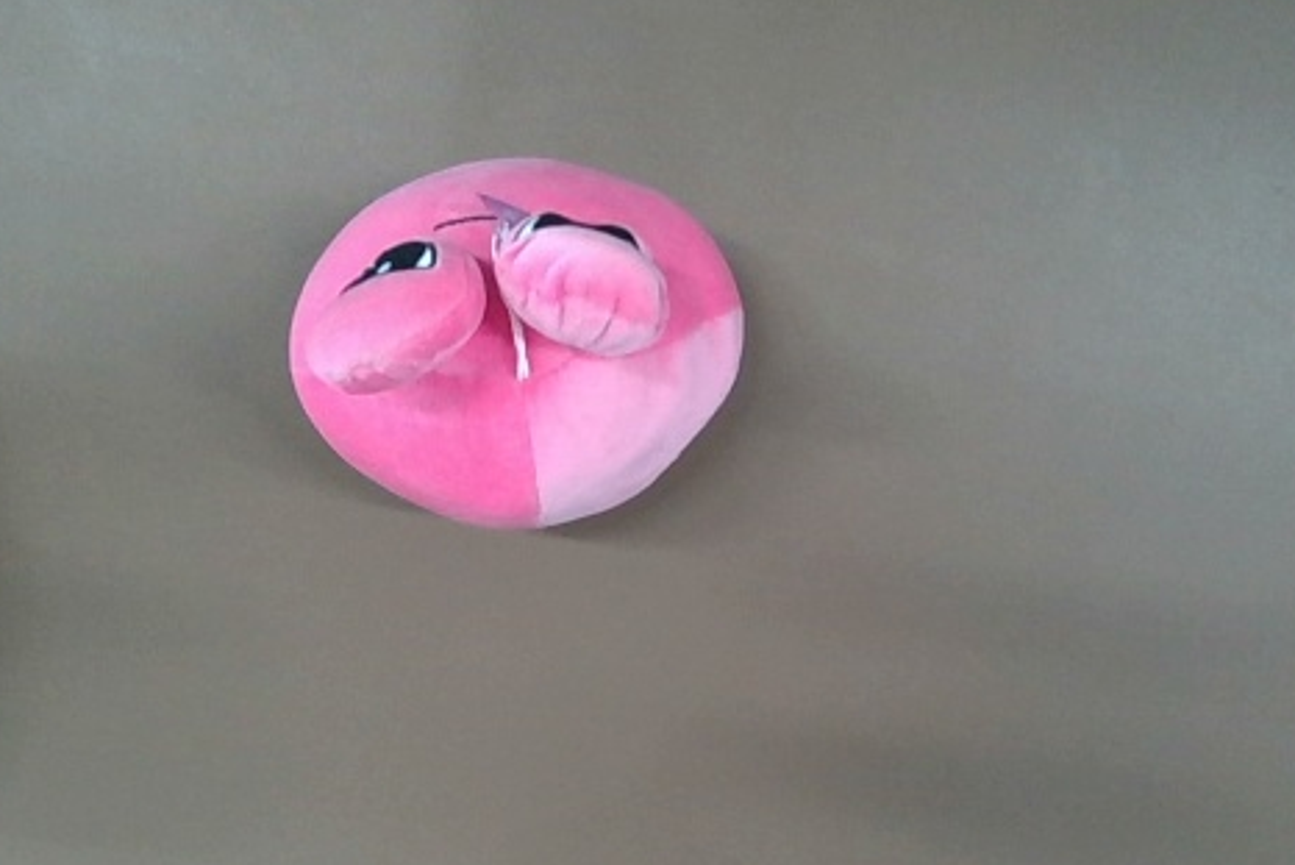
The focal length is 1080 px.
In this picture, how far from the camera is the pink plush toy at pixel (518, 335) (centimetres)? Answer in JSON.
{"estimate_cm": 36.2}
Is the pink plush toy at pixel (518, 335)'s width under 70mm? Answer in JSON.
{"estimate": false}
